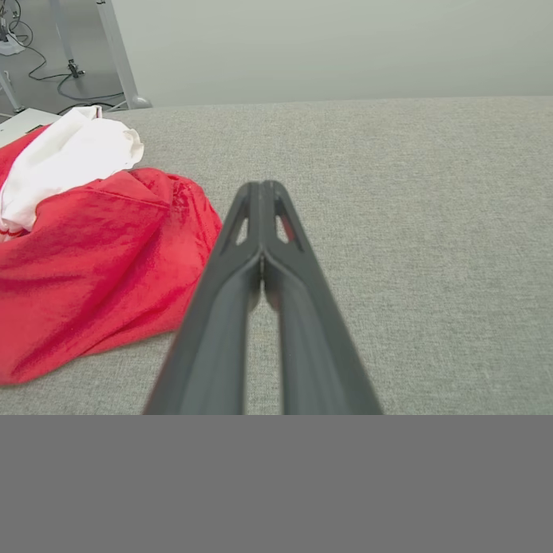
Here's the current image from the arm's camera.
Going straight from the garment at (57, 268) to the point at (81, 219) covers 31 mm.
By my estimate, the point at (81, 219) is 220 mm from the camera.
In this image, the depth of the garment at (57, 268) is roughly 216 mm.
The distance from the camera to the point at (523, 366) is 215 mm.
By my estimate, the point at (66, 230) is 216 mm from the camera.
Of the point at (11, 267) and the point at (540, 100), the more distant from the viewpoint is the point at (540, 100).
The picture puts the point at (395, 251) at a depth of 275 mm.
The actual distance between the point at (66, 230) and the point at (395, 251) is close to 209 mm.
